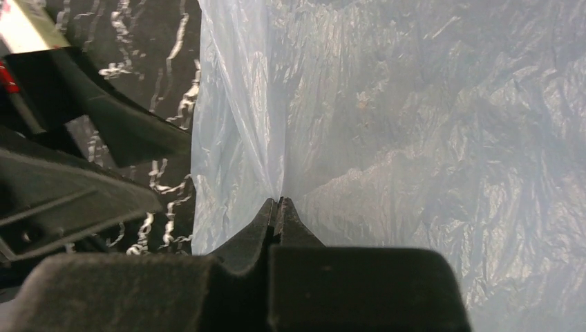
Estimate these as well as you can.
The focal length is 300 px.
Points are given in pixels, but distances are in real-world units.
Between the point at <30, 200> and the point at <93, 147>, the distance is 25.8cm.
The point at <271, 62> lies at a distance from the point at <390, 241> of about 17.3cm.
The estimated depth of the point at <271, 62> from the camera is 25.1cm.
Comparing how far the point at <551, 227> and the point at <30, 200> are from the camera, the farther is the point at <551, 227>.
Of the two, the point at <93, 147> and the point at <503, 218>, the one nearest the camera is the point at <503, 218>.
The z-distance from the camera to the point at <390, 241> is 22.9cm.
